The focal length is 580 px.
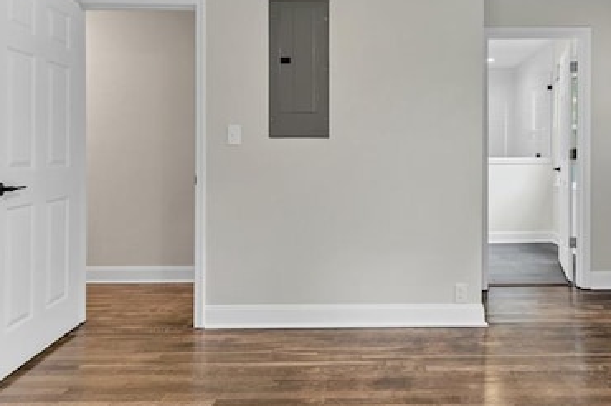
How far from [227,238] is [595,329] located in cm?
232

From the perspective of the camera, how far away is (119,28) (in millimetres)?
5039

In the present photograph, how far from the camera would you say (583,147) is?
423 centimetres

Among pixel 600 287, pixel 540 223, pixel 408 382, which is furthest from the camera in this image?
pixel 540 223

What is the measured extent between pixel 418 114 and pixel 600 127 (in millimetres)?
1745

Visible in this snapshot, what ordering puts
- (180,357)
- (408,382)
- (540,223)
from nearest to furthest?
(408,382) < (180,357) < (540,223)

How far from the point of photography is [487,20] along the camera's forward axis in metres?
4.23

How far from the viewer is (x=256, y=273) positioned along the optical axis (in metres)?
3.69

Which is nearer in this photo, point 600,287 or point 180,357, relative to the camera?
point 180,357

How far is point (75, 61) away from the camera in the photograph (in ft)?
12.0

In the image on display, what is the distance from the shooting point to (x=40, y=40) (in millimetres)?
3254

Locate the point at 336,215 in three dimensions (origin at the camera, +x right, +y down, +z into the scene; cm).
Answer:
(20, 7, 361)

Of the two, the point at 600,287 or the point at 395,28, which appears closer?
the point at 395,28

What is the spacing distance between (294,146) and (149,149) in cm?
193

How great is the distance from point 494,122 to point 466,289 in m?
5.70

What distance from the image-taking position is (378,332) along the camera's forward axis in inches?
136

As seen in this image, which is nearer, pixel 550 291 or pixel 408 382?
pixel 408 382

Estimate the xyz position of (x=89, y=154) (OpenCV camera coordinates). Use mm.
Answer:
(-1774, -419, 5136)

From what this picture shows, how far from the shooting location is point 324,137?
11.7ft

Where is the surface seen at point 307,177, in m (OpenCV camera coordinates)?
(0.03, -0.16, 3.61)

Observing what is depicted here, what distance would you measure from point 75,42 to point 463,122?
7.83 feet

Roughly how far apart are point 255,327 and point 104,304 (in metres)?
1.34

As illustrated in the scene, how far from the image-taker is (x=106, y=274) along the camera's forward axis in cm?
516
